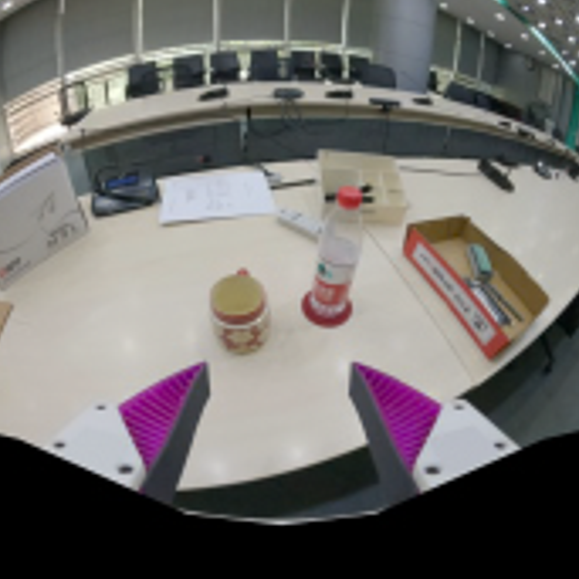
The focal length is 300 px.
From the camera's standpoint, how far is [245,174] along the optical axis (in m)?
0.823

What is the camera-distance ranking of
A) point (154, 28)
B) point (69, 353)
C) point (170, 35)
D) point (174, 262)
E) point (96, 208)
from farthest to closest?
point (170, 35)
point (154, 28)
point (96, 208)
point (174, 262)
point (69, 353)

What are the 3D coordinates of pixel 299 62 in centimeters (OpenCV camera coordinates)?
(21.1, -404.8, 417.2)

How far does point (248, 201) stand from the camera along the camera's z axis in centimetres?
72.6

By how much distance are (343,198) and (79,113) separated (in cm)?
466.6

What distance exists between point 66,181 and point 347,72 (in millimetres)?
6186

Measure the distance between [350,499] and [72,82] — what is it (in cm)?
589.2

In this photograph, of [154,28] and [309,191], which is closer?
[309,191]

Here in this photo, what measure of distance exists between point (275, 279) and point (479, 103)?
15.511 feet

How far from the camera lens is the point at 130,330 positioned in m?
0.459

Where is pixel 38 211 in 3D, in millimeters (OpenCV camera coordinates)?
(-579, -158, 475)

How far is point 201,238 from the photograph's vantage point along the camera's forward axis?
24.78 inches

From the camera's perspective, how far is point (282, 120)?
1.753m

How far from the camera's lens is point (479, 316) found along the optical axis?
1.487 feet

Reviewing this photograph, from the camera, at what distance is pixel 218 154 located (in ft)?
6.287

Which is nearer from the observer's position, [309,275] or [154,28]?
[309,275]

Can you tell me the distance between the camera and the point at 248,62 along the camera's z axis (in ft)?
13.622

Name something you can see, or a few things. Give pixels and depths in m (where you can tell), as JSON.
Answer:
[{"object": "pale table", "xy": [140, 303], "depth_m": 0.499}, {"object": "clear plastic bottle", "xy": [330, 259]}, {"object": "small squat jar", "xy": [238, 306], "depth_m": 0.395}, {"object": "open cardboard box", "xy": [472, 275], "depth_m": 0.588}, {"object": "smaller box", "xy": [384, 208], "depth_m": 0.661}, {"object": "white carton", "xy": [28, 218]}]
